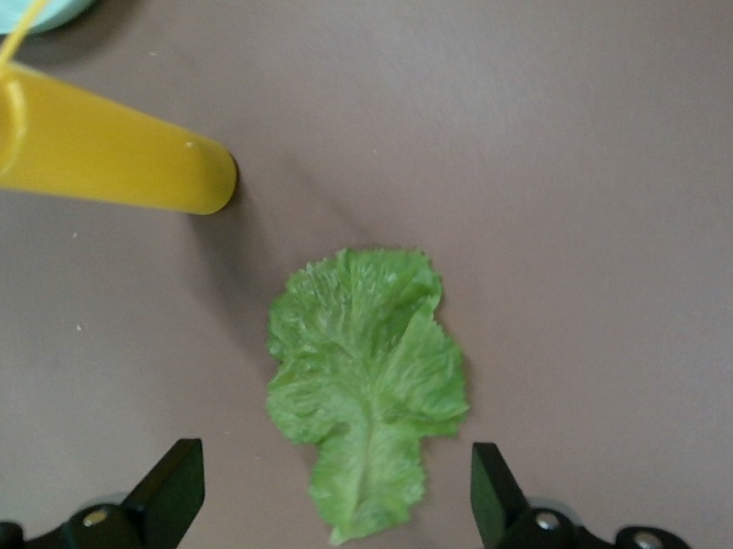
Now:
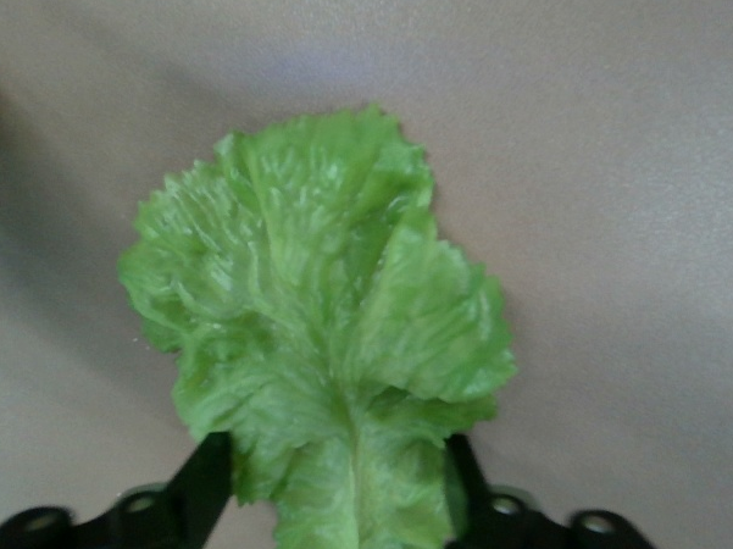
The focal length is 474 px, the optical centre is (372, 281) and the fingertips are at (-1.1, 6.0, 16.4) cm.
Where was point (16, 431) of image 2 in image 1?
[194, 373]
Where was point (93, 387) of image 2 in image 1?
[237, 359]
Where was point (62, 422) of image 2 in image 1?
[214, 374]
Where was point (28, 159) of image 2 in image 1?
[250, 230]
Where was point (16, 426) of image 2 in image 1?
[195, 370]
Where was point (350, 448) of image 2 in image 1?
[366, 436]
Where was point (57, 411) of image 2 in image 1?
[214, 367]
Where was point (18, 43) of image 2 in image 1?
[266, 174]
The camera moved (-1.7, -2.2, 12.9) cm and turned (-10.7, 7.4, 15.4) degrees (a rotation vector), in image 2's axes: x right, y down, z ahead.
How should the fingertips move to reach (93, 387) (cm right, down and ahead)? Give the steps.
Same point in image 1: (237, 359)
Lens distortion: small
With the camera's turn undone = (237, 359) rotated by (10.7, -7.4, -15.4) degrees = (187, 314)
Parallax in x = 187 − 93 = 94 px
Pixels from centre = 187 − 372 = -185 px
Depth = (focal length × move right − pixels from centre × move ahead) / parallax = (474 × (-1.7) − (-185) × 12.9) / 94 = (-805.8 − (-2386.5)) / 94 = 1580.7 / 94 = 16.8 cm
Right of the camera = (x − centre x) × depth / focal length = (93 − 372) × 16.8 / 474 = -9.9 cm
Down from the camera = (y − centre y) × depth / focal length = (387 − 281) × 16.8 / 474 = 3.8 cm
Offset = (right, down, depth) − fingertips = (-9.9, 3.8, 16.8) − (-1.1, 6.0, 16.4) = (-8.8, -2.2, 0.4) cm
Between the fingers? no
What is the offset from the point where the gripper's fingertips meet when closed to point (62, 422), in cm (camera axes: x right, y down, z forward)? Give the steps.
Same point in image 1: (214, 374)
Lens distortion: small
With the camera's turn undone = (214, 374) rotated by (10.7, -7.4, -15.4) degrees = (168, 335)
Parallax in x = 168 − 62 = 106 px
Pixels from centre = 168 − 372 = -204 px
Depth = (focal length × move right − pixels from centre × move ahead) / parallax = (474 × (-1.7) − (-204) × 12.9) / 106 = (-805.8 − (-2631.6)) / 106 = 1825.8 / 106 = 17.2 cm
Right of the camera ≈ -11.4 cm
Down from the camera ≈ 5.2 cm
Offset = (right, down, depth) − fingertips = (-11.4, 5.2, 17.2) − (-1.1, 6.0, 16.4) = (-10.3, -0.8, 0.8) cm
Between the fingers? no
